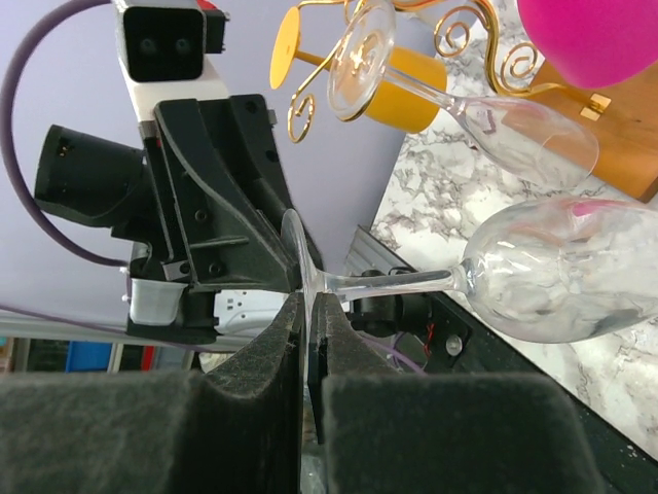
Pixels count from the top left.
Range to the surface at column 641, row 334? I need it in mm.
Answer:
Its depth is about 382 mm.
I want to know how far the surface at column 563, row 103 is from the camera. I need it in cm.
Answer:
Roughly 47.2 cm from the viewpoint.
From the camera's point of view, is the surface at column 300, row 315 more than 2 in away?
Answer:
yes
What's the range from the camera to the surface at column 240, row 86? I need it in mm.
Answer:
693 mm or so.
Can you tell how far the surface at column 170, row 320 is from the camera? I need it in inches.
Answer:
The depth is 20.7 in.
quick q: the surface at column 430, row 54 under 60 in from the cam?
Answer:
yes
